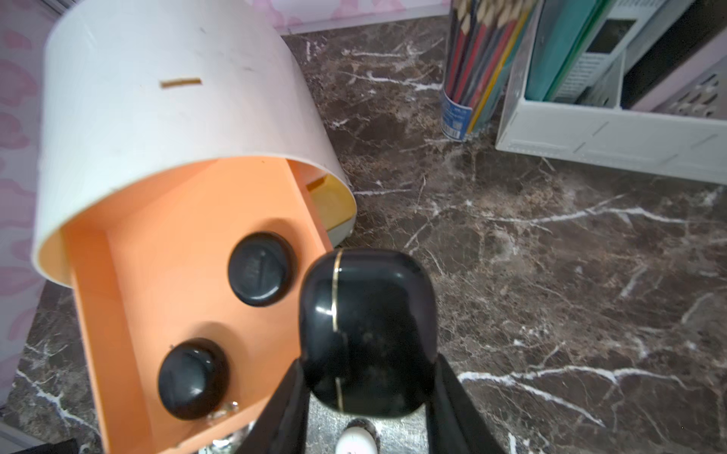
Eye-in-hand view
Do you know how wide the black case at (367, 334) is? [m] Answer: About 0.041 metres.
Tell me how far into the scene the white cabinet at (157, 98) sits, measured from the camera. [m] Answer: About 0.149 metres.
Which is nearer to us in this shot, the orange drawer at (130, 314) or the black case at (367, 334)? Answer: The black case.
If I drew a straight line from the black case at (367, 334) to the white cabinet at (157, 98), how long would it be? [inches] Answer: About 6.8 inches.
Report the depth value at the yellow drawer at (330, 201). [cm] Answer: About 22.2 centimetres.
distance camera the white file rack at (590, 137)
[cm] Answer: About 27.5 centimetres.
